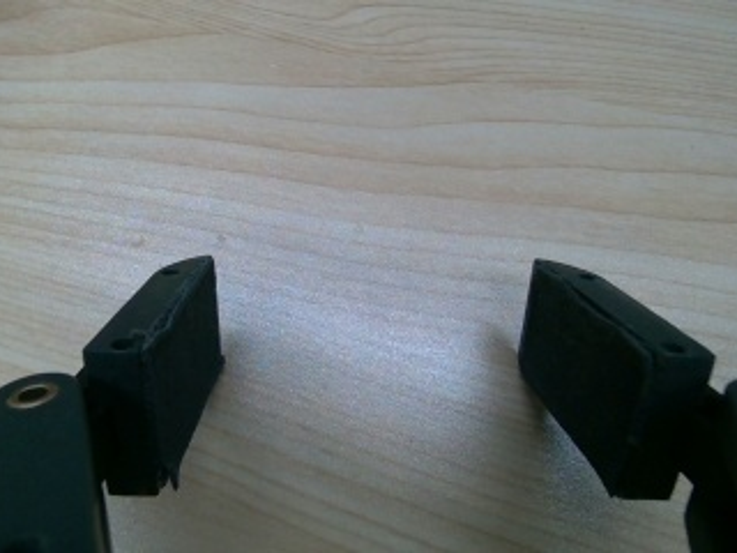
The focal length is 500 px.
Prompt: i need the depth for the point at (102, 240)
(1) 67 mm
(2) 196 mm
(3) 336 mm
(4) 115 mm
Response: 4

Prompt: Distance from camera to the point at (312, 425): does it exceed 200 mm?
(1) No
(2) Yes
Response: 1

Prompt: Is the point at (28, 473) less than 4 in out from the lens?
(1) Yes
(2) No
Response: 1

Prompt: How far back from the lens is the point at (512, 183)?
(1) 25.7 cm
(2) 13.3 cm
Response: 2

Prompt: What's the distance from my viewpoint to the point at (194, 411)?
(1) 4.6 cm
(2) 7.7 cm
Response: 2

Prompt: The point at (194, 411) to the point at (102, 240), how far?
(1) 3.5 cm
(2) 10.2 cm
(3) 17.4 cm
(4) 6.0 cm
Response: 4

